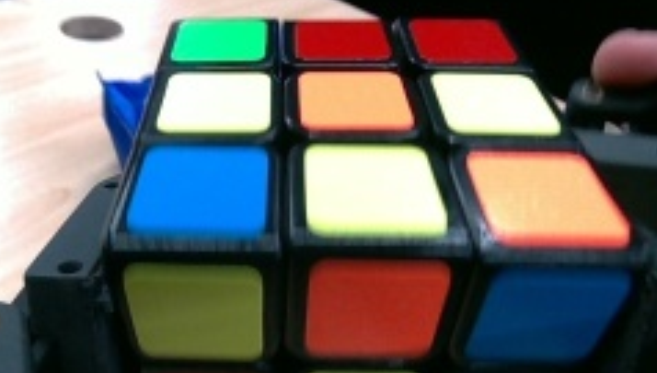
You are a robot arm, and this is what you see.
The distance between the lens and pixel (501, 197) is 73 millimeters.
The camera is separated from pixel (484, 111) by 87 millimeters.
Seen from the camera, pixel (305, 308) lies at a depth of 70 millimeters.
Measured from the camera, pixel (62, 360) is 71 millimeters away.
The z-distance from the camera to pixel (42, 164) is 324 millimeters.
